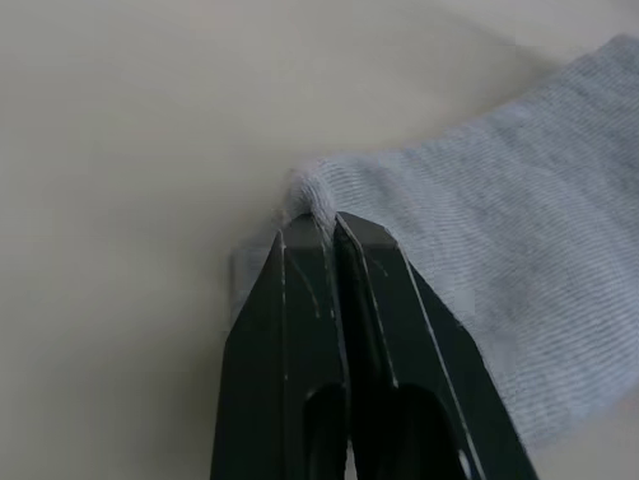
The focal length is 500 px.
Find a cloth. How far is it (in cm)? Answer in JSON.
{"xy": [535, 214], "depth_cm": 11.6}
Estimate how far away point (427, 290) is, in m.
0.07
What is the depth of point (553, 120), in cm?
13.7
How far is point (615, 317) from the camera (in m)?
0.10
